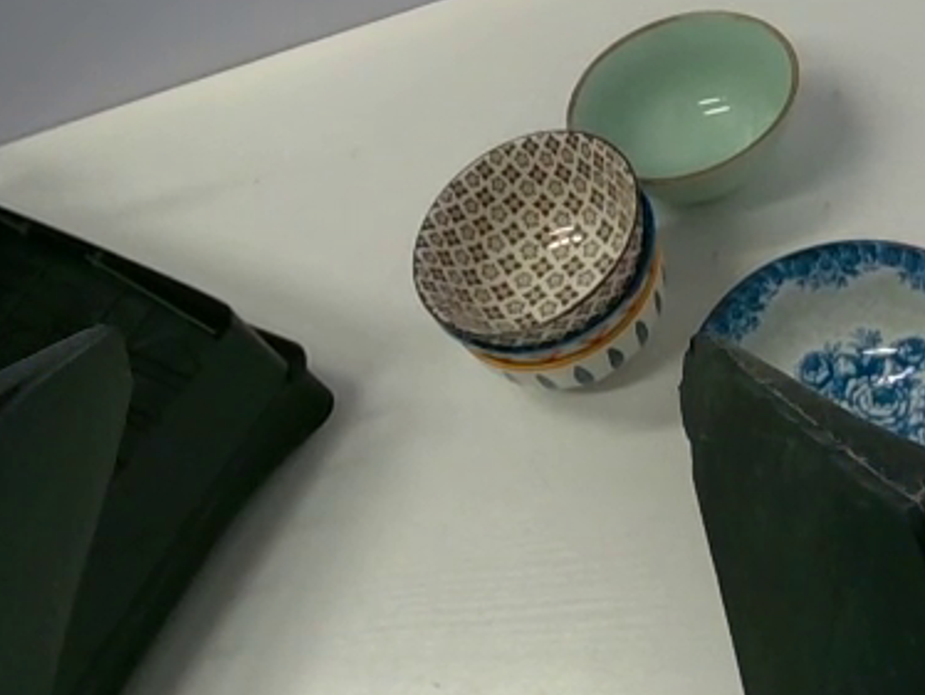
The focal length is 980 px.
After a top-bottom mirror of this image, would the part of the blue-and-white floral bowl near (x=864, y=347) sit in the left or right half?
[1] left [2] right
2
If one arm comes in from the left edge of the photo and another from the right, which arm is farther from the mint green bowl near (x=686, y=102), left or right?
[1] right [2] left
2
